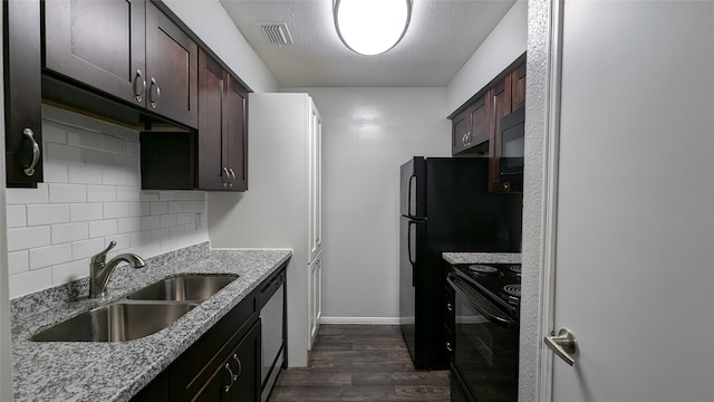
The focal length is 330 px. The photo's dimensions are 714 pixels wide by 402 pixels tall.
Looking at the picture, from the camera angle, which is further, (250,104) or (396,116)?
(396,116)

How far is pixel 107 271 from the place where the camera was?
1.41 metres

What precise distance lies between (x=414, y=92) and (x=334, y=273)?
6.92ft

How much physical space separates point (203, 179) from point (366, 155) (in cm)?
196

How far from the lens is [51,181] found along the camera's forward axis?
4.18ft

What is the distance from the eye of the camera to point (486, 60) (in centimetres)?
241

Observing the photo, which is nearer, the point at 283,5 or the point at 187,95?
the point at 187,95

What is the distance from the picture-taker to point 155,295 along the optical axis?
1.74 meters

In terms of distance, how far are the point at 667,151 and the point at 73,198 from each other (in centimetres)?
191

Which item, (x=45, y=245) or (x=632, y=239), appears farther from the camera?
(x=45, y=245)

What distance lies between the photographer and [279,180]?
8.47ft

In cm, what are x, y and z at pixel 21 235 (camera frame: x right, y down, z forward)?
(-119, 12, 117)

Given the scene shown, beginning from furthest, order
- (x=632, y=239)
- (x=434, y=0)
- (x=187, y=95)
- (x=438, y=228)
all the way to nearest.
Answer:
(x=438, y=228) → (x=434, y=0) → (x=187, y=95) → (x=632, y=239)

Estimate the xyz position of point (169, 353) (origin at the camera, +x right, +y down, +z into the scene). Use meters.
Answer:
(-0.54, 0.43, 0.94)

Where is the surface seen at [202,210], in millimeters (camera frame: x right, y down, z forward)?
(-1168, 72, 2486)

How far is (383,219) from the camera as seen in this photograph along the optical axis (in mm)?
3506

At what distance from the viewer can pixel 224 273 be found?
1958mm

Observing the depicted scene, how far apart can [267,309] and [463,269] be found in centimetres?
124

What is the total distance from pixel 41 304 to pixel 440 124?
3297mm

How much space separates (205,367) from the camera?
47.7 inches

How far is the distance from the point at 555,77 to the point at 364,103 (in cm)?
272

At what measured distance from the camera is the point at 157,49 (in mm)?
1411

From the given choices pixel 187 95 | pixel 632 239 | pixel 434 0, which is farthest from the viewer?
pixel 434 0
